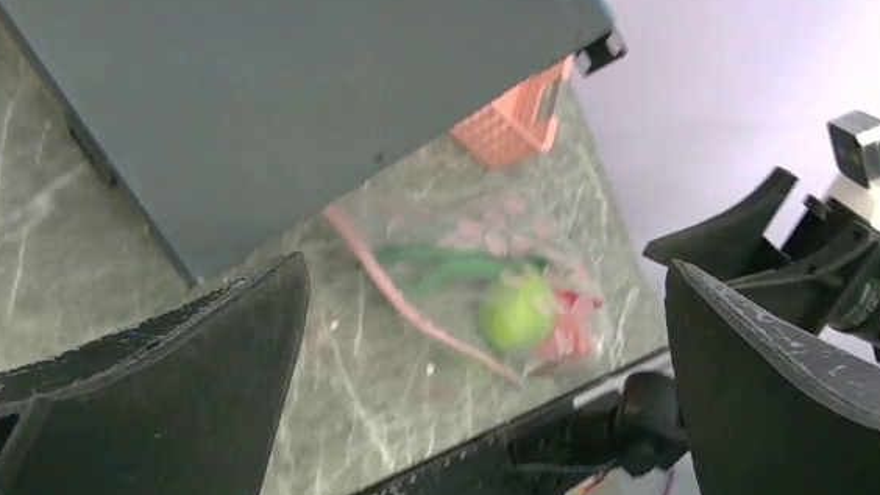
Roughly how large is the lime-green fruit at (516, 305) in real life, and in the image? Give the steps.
Actual size ≈ 8.3 cm
Opposite edges: (516, 277), (516, 350)
Apparent size = 350 - 277 = 73 px
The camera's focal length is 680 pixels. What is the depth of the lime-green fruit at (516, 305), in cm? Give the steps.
Distance from the camera = focal length × actual size / apparent size = 680 × 8.3 / 73 = 77.3 cm
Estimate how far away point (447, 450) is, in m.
0.615
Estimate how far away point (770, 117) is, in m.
0.852
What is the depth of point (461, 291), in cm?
70.3
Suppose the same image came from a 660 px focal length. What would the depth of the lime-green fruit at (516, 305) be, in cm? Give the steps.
Distance from the camera = focal length × actual size / apparent size = 660 × 8.3 / 73 = 75.0 cm
